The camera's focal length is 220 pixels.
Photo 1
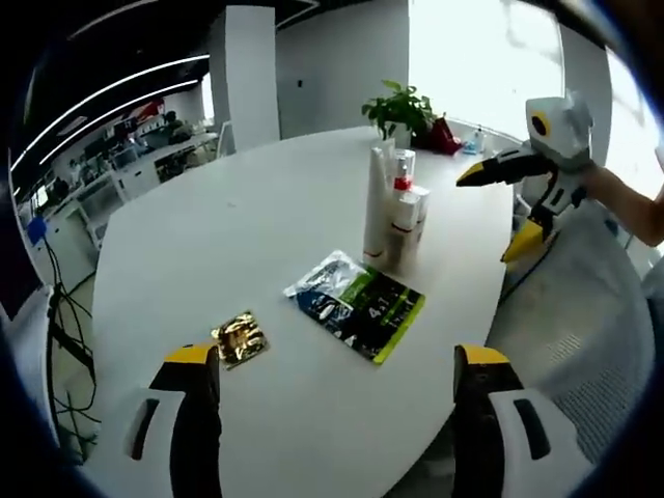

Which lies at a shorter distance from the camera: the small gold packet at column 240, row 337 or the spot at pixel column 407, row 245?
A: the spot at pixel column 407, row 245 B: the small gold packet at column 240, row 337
B
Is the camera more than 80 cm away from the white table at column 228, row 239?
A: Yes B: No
B
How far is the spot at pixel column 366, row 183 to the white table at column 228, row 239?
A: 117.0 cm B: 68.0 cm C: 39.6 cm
C
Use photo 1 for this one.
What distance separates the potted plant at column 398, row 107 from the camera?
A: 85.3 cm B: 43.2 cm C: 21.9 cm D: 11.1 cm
A
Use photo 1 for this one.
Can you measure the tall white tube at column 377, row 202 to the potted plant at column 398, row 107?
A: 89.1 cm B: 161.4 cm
A
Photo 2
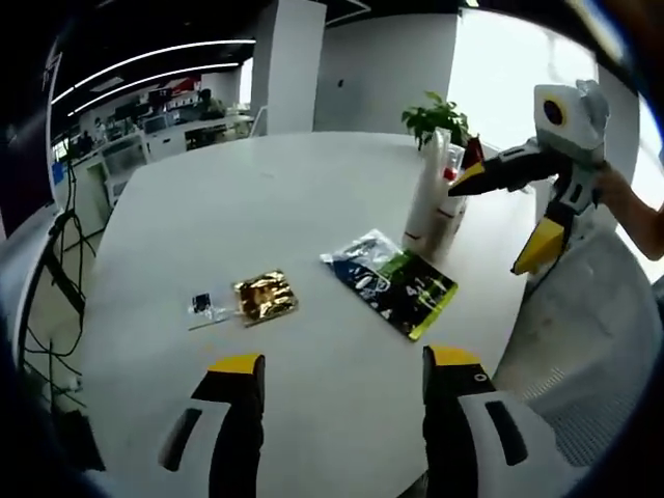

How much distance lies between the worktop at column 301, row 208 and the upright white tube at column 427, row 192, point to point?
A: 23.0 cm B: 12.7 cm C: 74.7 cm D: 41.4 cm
A
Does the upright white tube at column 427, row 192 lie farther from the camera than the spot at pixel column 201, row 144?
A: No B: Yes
A
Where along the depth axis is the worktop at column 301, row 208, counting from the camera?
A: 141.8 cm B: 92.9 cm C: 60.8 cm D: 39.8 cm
D
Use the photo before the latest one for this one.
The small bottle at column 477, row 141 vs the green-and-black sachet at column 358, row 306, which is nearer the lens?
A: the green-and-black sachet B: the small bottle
A
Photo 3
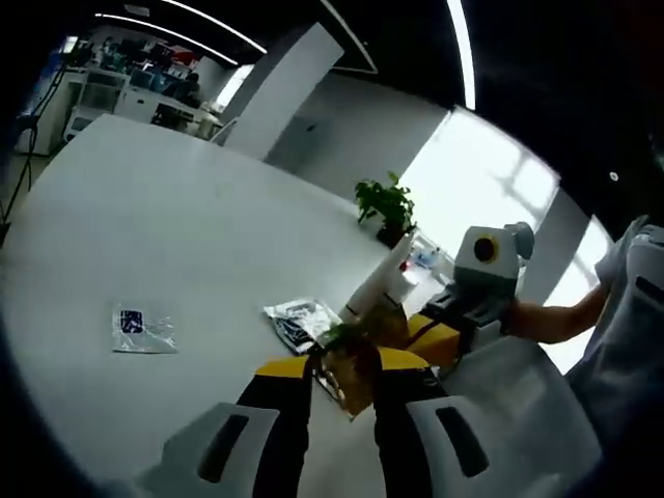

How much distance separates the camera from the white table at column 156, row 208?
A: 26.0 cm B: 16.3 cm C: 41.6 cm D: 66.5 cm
A
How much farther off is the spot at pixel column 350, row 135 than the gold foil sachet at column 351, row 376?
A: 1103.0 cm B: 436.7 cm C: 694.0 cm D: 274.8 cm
D
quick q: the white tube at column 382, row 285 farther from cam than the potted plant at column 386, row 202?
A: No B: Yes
A
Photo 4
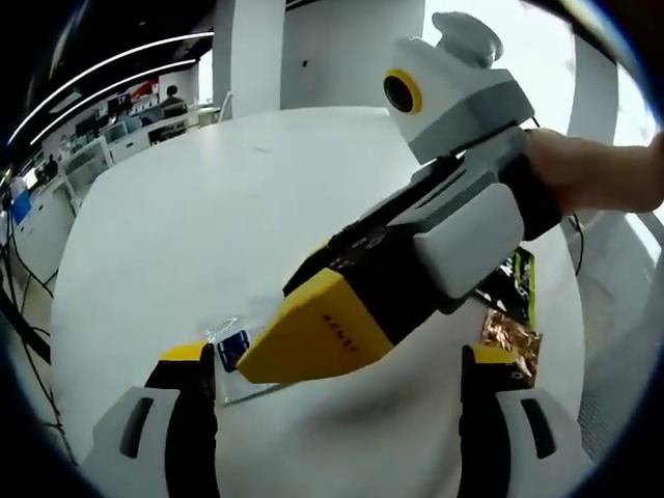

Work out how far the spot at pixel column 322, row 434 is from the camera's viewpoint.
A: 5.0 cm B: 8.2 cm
B
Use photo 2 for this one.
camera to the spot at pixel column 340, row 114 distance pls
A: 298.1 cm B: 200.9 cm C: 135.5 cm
A
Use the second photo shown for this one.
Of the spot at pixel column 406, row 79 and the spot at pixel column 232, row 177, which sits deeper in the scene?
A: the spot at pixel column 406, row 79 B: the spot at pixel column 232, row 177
A
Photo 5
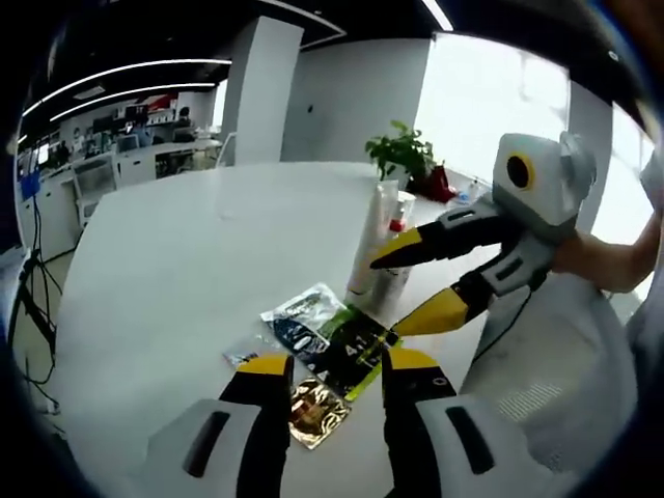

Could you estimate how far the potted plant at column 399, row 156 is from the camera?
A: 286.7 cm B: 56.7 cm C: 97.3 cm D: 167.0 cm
C
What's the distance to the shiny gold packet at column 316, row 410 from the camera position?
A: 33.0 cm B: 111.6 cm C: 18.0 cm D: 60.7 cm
C
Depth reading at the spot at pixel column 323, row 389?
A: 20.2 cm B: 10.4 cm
A
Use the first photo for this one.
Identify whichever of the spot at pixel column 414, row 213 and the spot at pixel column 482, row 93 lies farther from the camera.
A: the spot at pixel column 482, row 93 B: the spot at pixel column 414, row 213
A
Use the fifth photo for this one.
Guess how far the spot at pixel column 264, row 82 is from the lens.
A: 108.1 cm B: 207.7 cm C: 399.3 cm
B
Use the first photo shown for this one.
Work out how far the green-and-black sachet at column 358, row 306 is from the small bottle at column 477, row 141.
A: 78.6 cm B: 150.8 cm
B
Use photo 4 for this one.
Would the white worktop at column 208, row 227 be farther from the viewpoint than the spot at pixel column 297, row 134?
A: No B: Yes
A
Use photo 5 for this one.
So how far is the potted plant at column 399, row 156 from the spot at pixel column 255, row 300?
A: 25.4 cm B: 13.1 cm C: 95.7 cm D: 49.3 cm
C
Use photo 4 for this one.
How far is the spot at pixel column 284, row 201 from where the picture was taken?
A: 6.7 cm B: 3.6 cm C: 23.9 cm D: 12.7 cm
C
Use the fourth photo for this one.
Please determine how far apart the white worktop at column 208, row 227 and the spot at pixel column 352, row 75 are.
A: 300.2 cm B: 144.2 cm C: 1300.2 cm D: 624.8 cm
A
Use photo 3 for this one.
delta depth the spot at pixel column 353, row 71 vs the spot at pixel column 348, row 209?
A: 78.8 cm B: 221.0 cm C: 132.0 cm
C
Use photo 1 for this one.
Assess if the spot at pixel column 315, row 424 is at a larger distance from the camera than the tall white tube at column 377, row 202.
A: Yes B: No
B
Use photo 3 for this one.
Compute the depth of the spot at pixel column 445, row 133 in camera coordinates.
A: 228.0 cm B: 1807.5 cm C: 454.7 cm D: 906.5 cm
A
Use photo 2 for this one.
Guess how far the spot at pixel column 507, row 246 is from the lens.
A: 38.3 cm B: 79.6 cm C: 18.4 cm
A
